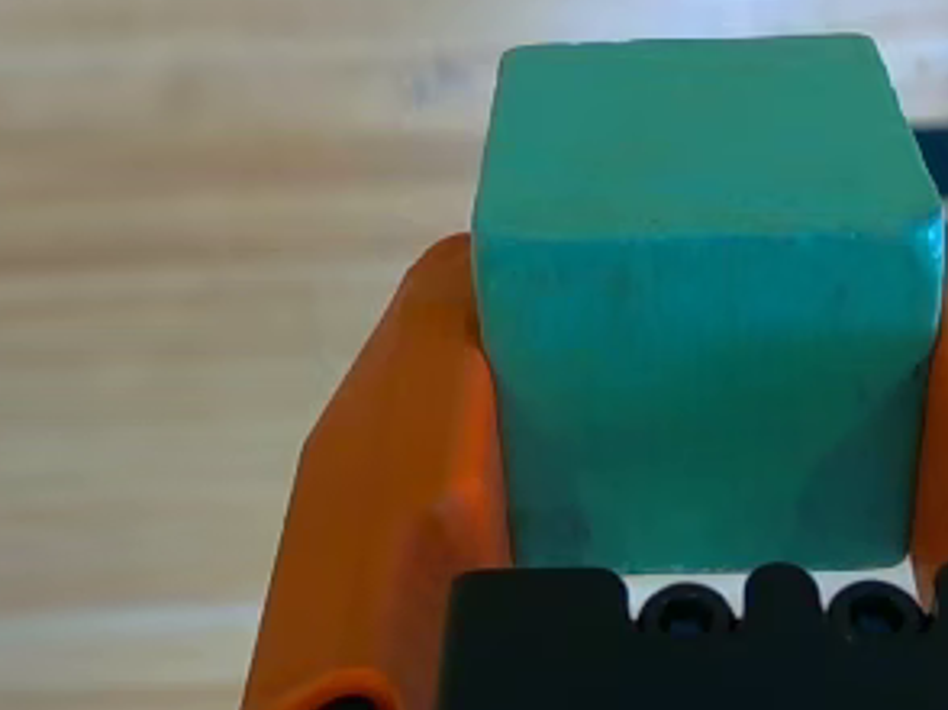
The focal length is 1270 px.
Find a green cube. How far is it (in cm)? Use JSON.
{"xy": [707, 217], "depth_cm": 11.3}
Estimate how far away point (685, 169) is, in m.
0.119
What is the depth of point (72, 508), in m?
0.323
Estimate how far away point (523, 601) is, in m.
0.078
